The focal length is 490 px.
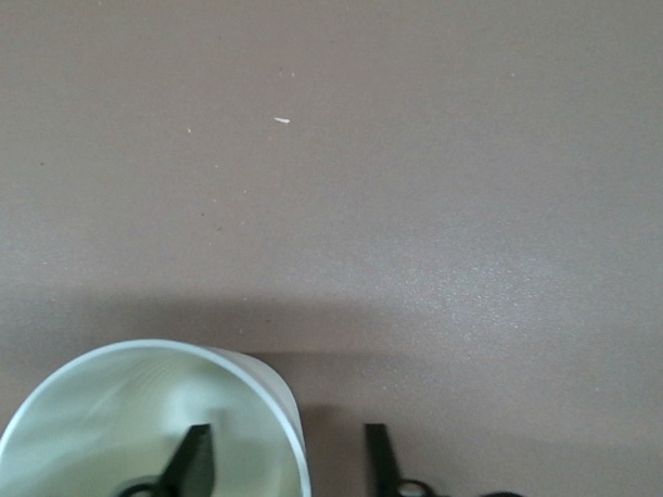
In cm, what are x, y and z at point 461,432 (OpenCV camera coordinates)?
(4.9, 7.0, 18.2)

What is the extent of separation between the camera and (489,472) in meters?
0.18

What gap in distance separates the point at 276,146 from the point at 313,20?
5.6 cm

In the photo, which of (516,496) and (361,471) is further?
(361,471)

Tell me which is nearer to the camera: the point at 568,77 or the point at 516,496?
the point at 516,496

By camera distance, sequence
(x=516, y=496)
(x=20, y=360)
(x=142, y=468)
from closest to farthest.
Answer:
(x=516, y=496) → (x=142, y=468) → (x=20, y=360)

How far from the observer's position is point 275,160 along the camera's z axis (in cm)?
19.9

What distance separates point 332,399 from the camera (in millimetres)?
186

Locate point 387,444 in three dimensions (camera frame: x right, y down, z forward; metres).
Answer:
(0.016, 0.057, 0.139)

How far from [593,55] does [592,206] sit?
6.2 cm

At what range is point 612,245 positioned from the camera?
190mm

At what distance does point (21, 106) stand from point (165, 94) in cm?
6.3

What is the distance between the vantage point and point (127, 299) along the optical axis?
19.4 centimetres

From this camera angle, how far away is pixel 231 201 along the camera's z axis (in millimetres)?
198

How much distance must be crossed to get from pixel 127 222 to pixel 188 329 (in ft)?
0.17

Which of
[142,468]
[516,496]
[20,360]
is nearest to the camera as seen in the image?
[516,496]

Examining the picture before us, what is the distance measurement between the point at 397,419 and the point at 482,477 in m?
0.04

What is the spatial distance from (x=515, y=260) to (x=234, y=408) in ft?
0.41

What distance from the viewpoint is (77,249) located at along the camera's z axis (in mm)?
197

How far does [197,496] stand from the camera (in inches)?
5.24

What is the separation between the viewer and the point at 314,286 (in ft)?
0.63

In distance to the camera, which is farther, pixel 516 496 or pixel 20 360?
pixel 20 360

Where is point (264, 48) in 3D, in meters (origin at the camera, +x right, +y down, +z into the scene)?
(-0.028, -0.084, 0.206)
